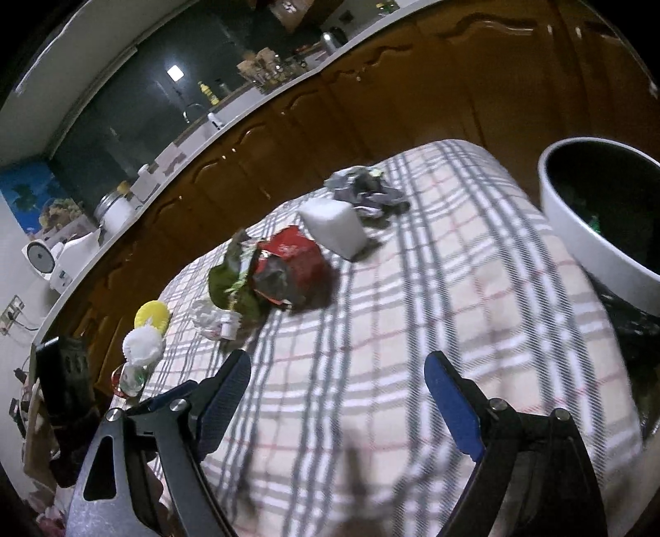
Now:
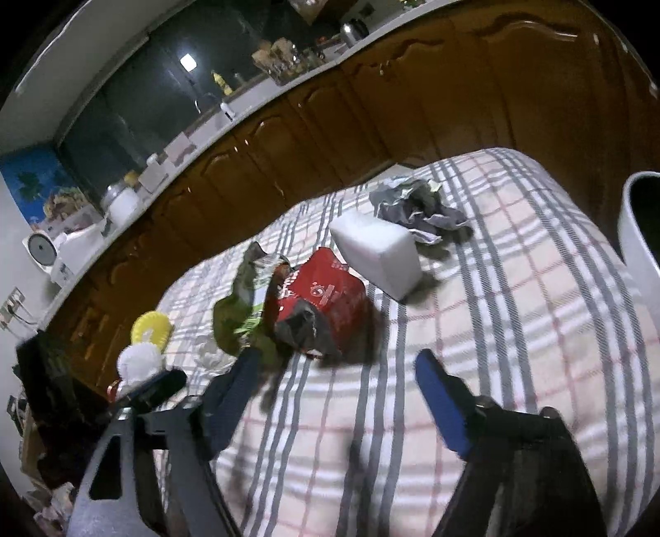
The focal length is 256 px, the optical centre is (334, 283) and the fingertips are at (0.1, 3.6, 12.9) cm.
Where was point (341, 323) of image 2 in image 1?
[303, 275]
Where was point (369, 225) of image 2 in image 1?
[325, 204]
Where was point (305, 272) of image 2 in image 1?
[277, 239]
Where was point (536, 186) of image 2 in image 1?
[466, 164]
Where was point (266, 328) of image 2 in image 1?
[249, 288]
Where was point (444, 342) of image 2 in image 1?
[381, 283]
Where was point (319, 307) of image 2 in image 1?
[284, 260]
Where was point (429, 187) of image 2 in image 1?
[371, 173]
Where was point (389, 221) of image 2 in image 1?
[341, 200]
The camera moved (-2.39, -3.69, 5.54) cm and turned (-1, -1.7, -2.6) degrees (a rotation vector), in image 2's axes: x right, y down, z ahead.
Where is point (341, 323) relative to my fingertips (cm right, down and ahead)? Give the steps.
Same point in image 1: (303, 275)
Lens distortion: small
Without the rotation = (303, 275) rotated by (1, 1.7, 2.6) degrees = (311, 269)
Disparity in y = 269 − 323 = -54 px
Pixels from centre = 269 − 283 = -14 px
Depth = (focal length × move down − pixels from centre × move ahead) ÷ disparity = (256 × (-3.69) − (-14) × 5.54) ÷ (-54) = (-944.64 − (-77.56)) ÷ (-54) = -867.08 ÷ (-54) = 16.1 cm
Right of the camera = (x − centre x) × depth ÷ focal length = (341 − 334) × 16.1 ÷ 256 = 0.4 cm
Down from the camera = (y − centre y) × depth ÷ focal length = (323 − 283) × 16.1 ÷ 256 = 2.5 cm
From the fingertips = (right, down, depth) − fingertips = (0.4, 2.5, 16.1) − (0.1, 3.6, 12.9) = (0.3, -1.1, 3.2) cm
Is that point where the fingertips would close? no
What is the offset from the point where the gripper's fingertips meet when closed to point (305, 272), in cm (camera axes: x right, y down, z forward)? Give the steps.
Same point in image 1: (277, 239)
Lens distortion: small
Without the rotation = (277, 239) rotated by (1, 1.7, 2.6) degrees = (287, 232)
Disparity in y = 232 − 272 = -40 px
Pixels from centre = 232 − 283 = -51 px
Depth = (focal length × move down − pixels from centre × move ahead) ÷ disparity = (256 × (-3.69) − (-51) × 5.54) ÷ (-40) = (-944.64 − (-282.54)) ÷ (-40) = -662.1 ÷ (-40) = 16.6 cm
Right of the camera = (x − centre x) × depth ÷ focal length = (305 − 334) × 16.6 ÷ 256 = -1.9 cm
Down from the camera = (y − centre y) × depth ÷ focal length = (272 − 283) × 16.6 ÷ 256 = -0.7 cm
From the fingertips = (right, down, depth) − fingertips = (-1.9, -0.7, 16.6) − (0.1, 3.6, 12.9) = (-2.0, -4.3, 3.7) cm
Is that point where the fingertips would close? no
